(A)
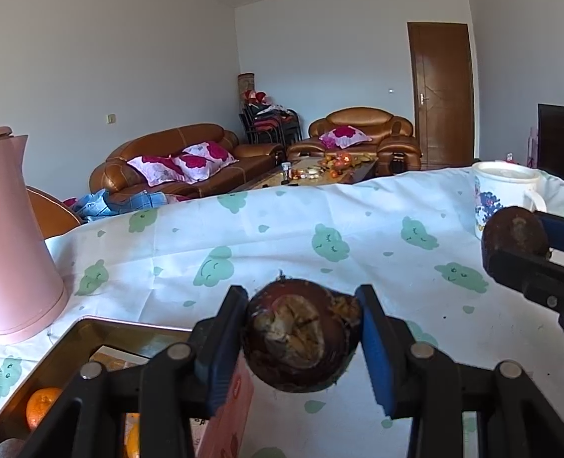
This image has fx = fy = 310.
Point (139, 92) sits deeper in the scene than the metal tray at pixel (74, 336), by 2.50 m.
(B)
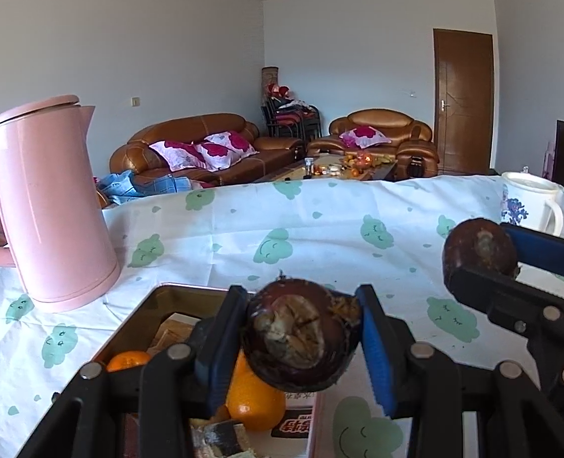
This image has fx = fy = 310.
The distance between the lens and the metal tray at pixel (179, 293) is 0.25 m.
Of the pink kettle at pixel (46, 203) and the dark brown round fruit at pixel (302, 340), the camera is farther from the pink kettle.
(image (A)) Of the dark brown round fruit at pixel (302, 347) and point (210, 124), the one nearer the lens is the dark brown round fruit at pixel (302, 347).
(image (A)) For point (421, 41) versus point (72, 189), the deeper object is point (421, 41).
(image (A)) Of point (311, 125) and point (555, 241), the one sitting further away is point (311, 125).
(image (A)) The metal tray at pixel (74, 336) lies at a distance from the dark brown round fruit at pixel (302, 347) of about 0.21 m.
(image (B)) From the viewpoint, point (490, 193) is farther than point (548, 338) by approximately 0.37 m.
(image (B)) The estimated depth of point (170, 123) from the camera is 2.72 m.
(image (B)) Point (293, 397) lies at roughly 0.19 m from the camera.
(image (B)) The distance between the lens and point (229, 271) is 0.36 m.
